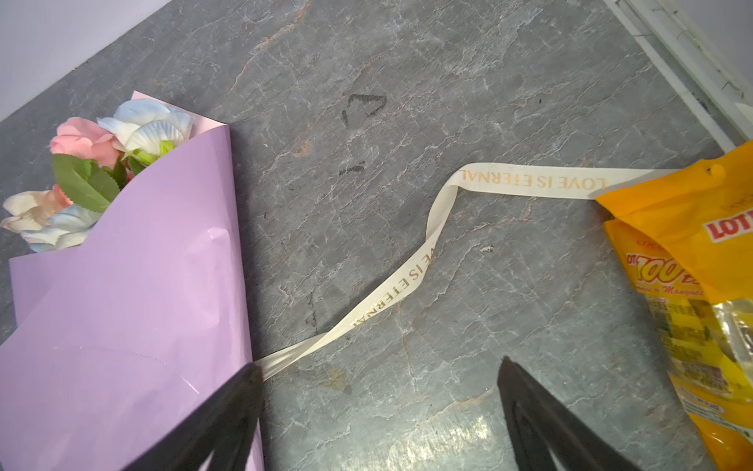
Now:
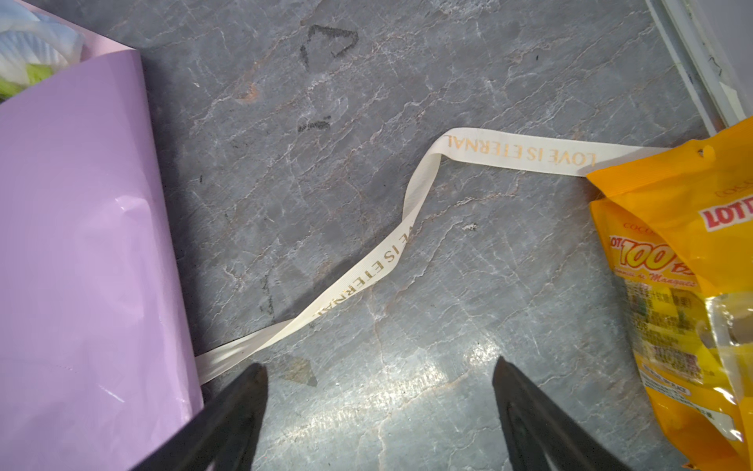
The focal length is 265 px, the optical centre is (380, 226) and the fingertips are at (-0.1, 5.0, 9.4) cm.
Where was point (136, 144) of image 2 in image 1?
[223, 190]
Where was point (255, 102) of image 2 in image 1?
[307, 155]
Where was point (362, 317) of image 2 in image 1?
[391, 331]
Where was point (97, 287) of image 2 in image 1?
[188, 297]
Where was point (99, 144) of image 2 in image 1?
[200, 191]
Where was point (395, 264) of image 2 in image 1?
[420, 282]
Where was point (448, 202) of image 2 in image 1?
[466, 227]
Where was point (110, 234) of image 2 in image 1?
[201, 256]
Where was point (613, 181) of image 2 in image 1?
[621, 202]
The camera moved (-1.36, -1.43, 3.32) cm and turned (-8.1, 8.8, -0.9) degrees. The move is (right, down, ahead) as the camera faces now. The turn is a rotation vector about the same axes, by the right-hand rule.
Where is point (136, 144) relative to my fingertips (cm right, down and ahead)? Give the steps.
Same point in image 1: (223, 190)
Lens distortion: small
Corrected for the turn = (223, 190) rotated by (8.1, -8.8, 0.9) degrees = (156, 141)
Disparity in x = 156 - 136 = 20 px
Pixels from centre = 156 - 380 = -224 px
Depth = (focal length × move right - pixels from centre × move ahead) / disparity = (265 × (-1.36) - (-224) × 3.32) / 20 = (-360.4 - (-743.68)) / 20 = 383.28 / 20 = 19.2 cm
Right of the camera ≈ -17.8 cm
Down from the camera ≈ -5.6 cm
Offset = (right, down, depth) - fingertips = (-17.8, -5.6, 19.2) - (-0.1, 5.0, 9.4) = (-17.7, -10.6, 9.8) cm
Between the fingers? no
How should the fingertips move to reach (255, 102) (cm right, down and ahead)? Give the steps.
Same point in image 1: (307, 155)
Lens distortion: small
Corrected for the turn = (307, 155) rotated by (8.1, -8.8, 0.9) degrees = (257, 106)
Disparity in y = 106 - 102 = 4 px, too small to triangulate
Depth ≈ 21.7 cm
Right of the camera ≈ -10.3 cm
Down from the camera ≈ -9.5 cm
Offset = (right, down, depth) - fingertips = (-10.3, -9.5, 21.7) - (-0.1, 5.0, 9.4) = (-10.2, -14.5, 12.3) cm
Between the fingers? no
